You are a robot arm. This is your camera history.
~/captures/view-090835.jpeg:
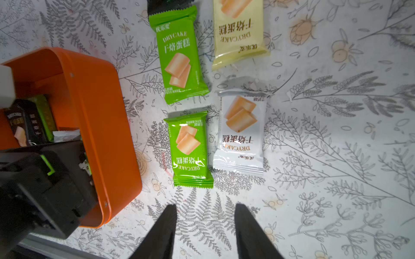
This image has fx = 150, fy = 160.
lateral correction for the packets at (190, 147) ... left
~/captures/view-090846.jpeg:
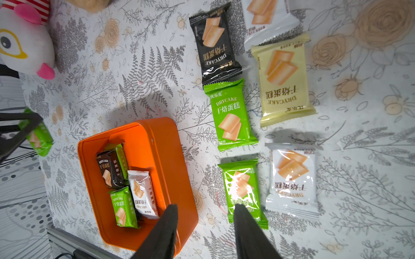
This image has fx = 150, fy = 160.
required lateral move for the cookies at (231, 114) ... right
